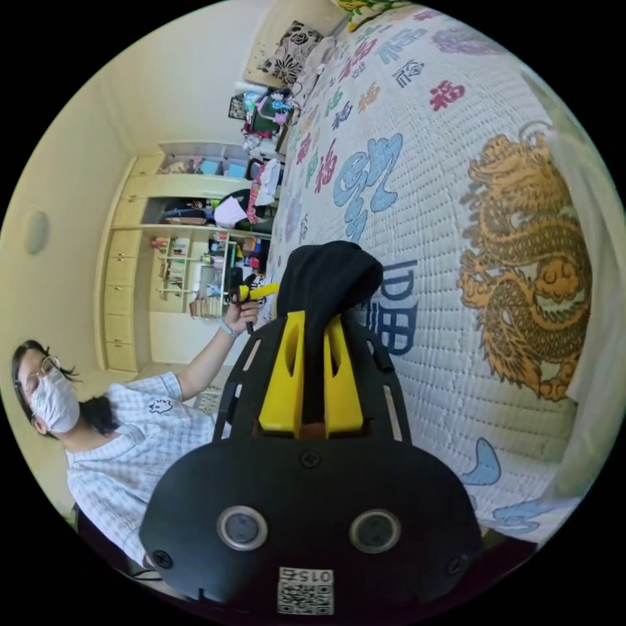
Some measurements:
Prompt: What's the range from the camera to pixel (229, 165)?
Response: 207 cm.

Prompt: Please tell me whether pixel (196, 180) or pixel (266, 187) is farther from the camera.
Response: Pixel (196, 180).

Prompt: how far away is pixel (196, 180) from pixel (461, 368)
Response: 317 cm.

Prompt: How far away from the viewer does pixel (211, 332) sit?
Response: 264 cm.

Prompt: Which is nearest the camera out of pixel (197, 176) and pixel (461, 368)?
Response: Pixel (461, 368).

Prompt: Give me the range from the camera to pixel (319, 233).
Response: 33 cm.

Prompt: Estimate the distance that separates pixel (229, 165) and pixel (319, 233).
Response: 309 cm.

